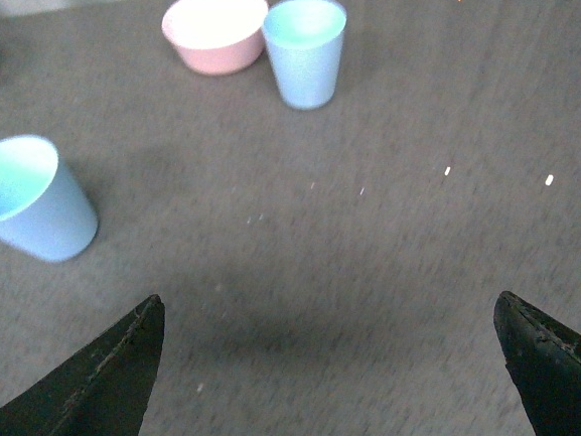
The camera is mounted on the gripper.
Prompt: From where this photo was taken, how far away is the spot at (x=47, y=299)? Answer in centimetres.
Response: 31.7 centimetres

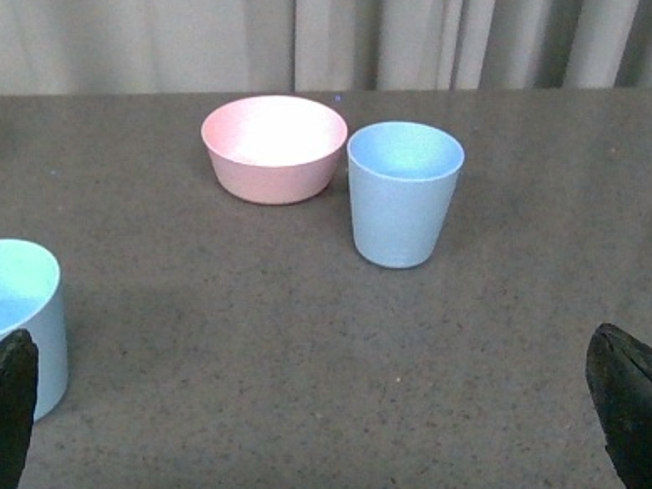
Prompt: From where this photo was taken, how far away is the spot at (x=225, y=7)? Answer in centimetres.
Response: 65.5 centimetres

